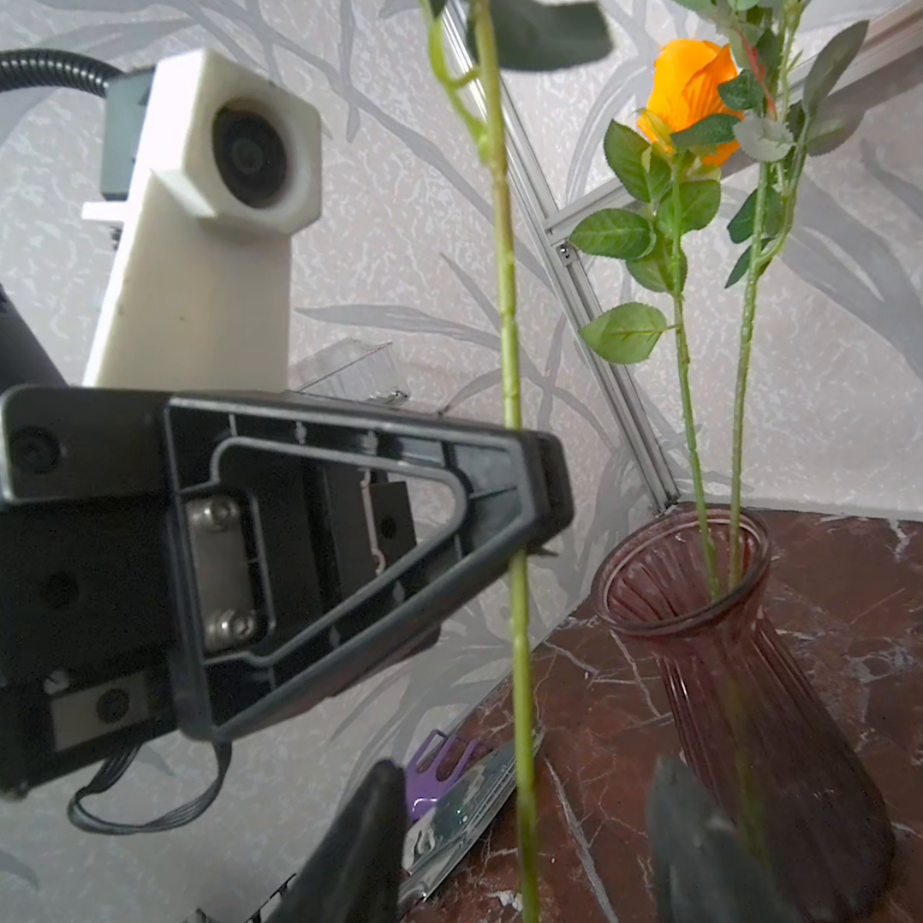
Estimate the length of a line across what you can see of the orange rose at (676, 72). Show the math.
Real size ≈ 4.9 cm
Edges: (664, 47), (700, 119)
Size in the image = √((700 - 664)² + (119 - 47)²) = 80 px
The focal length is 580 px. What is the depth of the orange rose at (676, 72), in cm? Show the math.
Distance from the camera = focal length · real size / size in the image = 580 · 4.9 / 80 = 35.5 cm
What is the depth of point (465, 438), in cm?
9.5
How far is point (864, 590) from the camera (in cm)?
51.9
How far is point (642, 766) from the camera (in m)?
0.475
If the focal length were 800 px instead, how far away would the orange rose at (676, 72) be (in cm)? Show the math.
Distance from the camera = focal length · real size / size in the image = 800 · 4.9 / 80 = 49.0 cm
